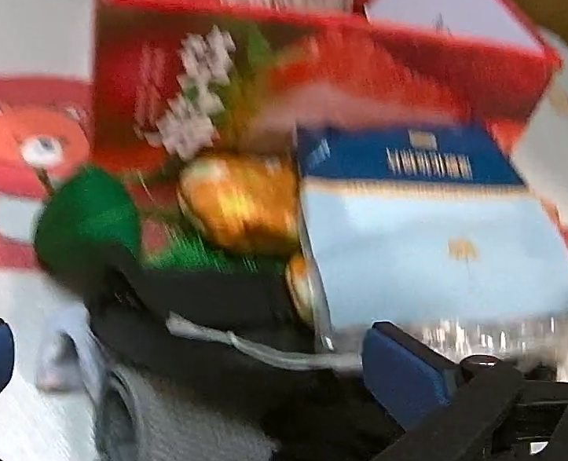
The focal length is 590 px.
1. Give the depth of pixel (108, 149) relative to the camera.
33.8 centimetres
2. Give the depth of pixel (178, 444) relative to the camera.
22.6 centimetres
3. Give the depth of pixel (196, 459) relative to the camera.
22.9 centimetres
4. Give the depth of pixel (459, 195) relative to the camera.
31.7 centimetres
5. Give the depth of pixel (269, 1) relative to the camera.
51.2 centimetres
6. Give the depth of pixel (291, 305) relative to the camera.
28.2 centimetres
